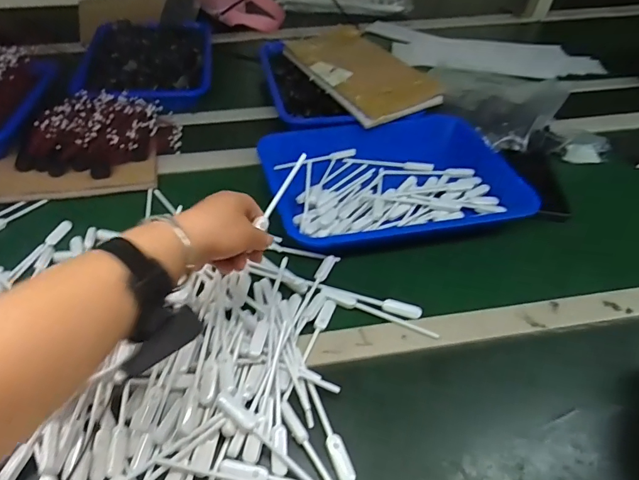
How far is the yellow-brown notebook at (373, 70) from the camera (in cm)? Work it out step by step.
Edges: (284, 43), (442, 99)
Physical size ≈ 31.1 cm
Size in pixels = sqrt((442 - 284)^2 + (99 - 43)^2) = 168 px
Focal length ≈ 430 px
Depth = focal length * physical size / size in pixels = 430 * 31.1 / 168 = 79.6 cm
